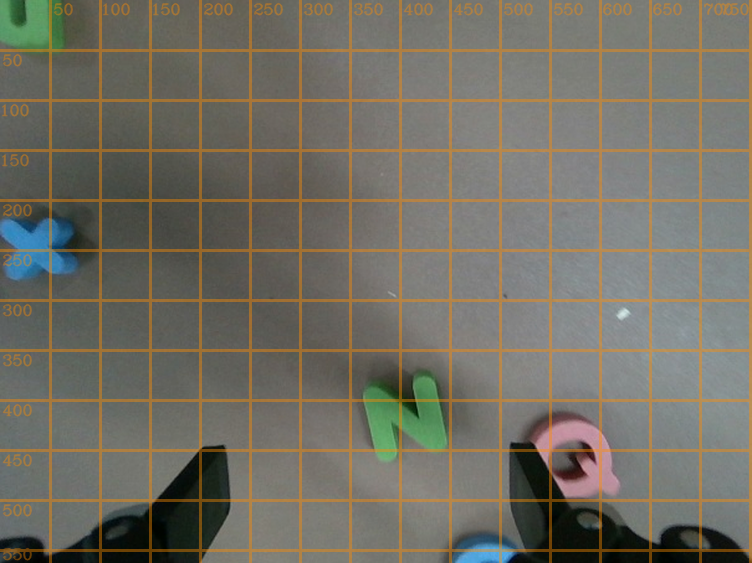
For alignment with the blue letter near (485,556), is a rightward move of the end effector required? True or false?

True

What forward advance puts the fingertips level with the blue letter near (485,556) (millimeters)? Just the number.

25

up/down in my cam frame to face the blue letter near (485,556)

down

